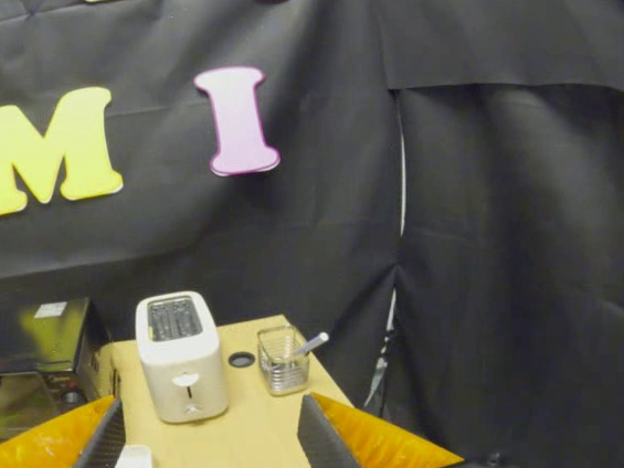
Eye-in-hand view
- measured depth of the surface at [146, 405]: 477 mm
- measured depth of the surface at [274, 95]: 799 mm
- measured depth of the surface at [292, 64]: 796 mm
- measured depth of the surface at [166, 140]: 726 mm
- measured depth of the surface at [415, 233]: 956 mm
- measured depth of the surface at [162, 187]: 740 mm
